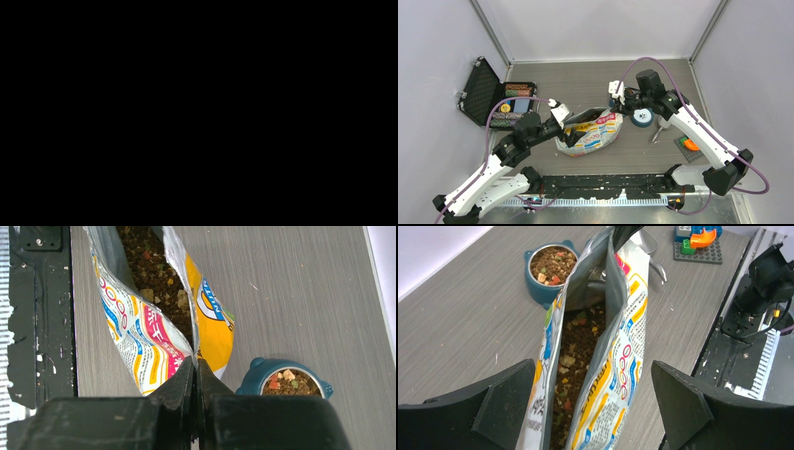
Along the camera's viewing axis, the blue bowl located at (537,288) is 45.7 cm out.
The side of the gripper that the blue bowl located at (537,288) is on is the left.
